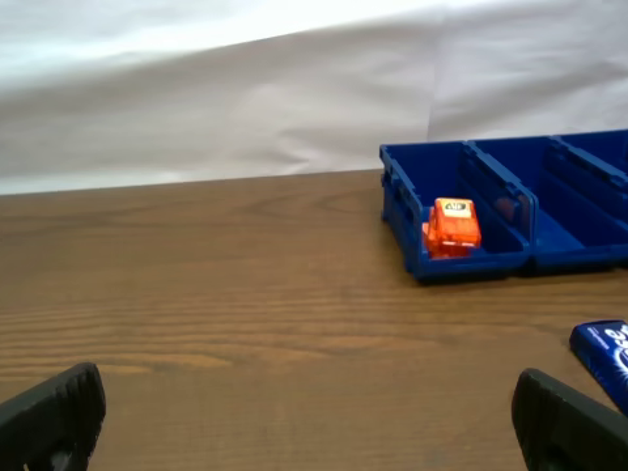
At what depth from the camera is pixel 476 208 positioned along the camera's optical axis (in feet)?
1.481

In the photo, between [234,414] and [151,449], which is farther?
[234,414]

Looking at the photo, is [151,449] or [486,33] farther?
[486,33]

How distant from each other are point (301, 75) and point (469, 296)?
34.9 centimetres

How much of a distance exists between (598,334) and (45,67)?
0.656 meters

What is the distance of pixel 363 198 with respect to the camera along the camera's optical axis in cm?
55.5

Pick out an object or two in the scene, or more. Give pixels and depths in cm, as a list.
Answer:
- white sheet (153, 79): 54.4 cm

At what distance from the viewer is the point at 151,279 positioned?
420mm

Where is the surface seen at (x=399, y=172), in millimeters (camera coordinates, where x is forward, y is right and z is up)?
(420, 84, 62)

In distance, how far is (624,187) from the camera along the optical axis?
1.266ft

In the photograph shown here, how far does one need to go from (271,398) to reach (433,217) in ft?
0.777

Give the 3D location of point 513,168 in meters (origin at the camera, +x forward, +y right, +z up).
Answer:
(0.502, 0.233, 0.079)

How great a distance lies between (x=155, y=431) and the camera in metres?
0.274

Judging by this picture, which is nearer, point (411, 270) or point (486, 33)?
point (411, 270)

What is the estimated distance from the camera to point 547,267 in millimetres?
393

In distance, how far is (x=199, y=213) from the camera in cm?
53.3

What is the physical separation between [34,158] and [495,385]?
63.7 cm

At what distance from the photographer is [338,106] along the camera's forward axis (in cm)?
57.7
